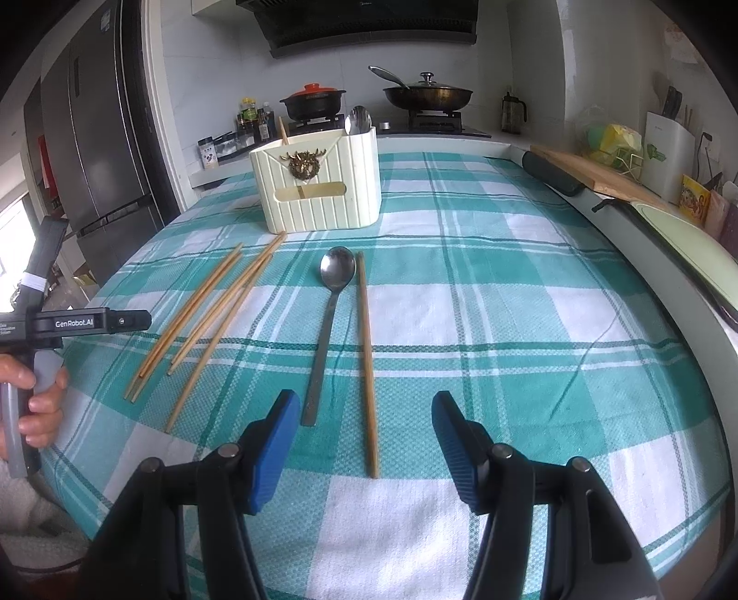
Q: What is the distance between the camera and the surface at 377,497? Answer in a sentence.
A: It's about 13.0 cm away.
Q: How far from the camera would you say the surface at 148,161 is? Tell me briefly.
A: About 64.4 cm.
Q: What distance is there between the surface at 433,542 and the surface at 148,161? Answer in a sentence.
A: I'd say 114.7 cm.
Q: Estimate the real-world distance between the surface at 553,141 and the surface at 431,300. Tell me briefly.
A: Roughly 93.3 cm in a straight line.
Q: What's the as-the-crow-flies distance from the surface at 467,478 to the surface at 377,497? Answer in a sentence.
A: It comes to 8.0 cm.
